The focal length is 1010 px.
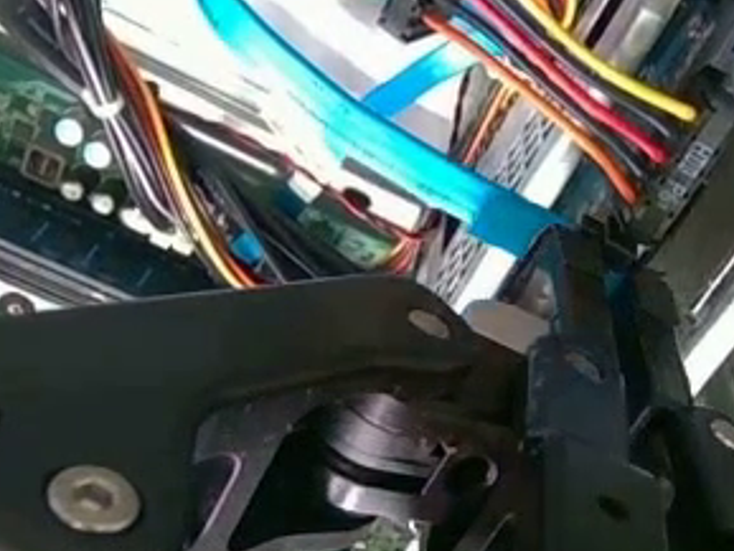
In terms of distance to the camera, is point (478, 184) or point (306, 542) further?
point (478, 184)

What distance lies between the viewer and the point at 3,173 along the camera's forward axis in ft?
1.05

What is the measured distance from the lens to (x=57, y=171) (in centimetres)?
31.6

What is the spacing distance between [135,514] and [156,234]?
0.775 feet

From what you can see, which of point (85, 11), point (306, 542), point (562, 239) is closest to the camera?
point (306, 542)

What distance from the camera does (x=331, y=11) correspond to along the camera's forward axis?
0.31m

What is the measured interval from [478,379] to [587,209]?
6.0cm

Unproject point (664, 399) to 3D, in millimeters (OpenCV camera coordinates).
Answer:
(38, 16, 124)

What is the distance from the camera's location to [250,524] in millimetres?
101

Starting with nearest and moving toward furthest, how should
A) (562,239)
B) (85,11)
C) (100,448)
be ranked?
1. (100,448)
2. (562,239)
3. (85,11)

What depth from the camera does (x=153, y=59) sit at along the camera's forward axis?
322mm

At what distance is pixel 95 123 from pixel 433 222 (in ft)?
0.39

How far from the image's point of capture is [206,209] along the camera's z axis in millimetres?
266

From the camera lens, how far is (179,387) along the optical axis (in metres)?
0.09

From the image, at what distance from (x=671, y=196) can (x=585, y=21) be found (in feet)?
0.19

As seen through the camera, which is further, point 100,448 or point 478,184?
point 478,184

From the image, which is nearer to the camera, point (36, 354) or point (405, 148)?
point (36, 354)

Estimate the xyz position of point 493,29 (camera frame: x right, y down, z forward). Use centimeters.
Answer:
(1.9, -3.6, 15.1)

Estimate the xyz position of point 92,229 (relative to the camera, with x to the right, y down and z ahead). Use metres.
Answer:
(-0.080, -0.013, 0.318)

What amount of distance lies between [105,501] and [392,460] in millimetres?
41

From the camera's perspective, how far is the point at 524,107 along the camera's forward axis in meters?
0.21

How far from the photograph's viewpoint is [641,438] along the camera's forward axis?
12.5cm
